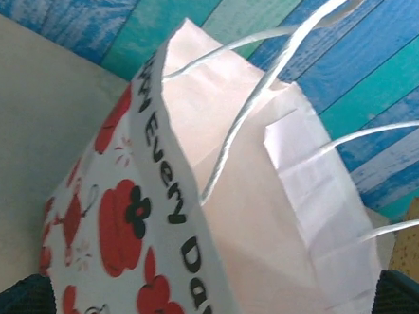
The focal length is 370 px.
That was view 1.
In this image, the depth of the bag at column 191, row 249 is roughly 6.4 in.
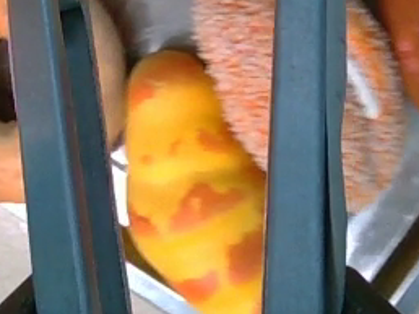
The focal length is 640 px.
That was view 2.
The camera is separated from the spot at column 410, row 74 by 8.8 in.
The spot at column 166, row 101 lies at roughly 9.8 in from the camera.
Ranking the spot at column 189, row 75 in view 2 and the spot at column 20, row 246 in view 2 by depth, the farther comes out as the spot at column 20, row 246 in view 2.
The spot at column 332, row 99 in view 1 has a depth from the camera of 26.5 in.
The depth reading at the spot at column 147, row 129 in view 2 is 9.9 in.
